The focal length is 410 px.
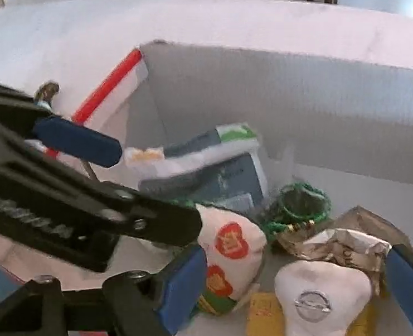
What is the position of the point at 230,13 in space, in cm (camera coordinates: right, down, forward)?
(2.8, -21.8, 56.4)

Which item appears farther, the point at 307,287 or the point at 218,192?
the point at 218,192

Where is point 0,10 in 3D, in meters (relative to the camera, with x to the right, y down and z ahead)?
(-0.506, -0.354, 0.851)

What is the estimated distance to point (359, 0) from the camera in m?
1.15

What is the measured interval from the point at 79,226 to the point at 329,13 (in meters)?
0.49

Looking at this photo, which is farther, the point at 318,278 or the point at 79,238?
the point at 318,278

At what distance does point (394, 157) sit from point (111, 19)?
1.680 feet

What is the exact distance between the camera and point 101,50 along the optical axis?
56.9cm

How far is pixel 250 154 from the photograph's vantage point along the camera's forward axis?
316mm

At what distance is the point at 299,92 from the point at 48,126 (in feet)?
0.59

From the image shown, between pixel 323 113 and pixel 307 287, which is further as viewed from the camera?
pixel 323 113

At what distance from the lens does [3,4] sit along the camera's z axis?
0.90m

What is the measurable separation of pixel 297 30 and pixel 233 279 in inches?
14.14

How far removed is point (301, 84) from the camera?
294mm

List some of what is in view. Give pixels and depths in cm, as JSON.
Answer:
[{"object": "yellow packet", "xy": [265, 325], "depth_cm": 23.3}]

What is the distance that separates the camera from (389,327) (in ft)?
0.78

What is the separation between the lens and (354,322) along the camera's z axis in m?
0.22

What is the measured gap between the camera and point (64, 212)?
126 millimetres
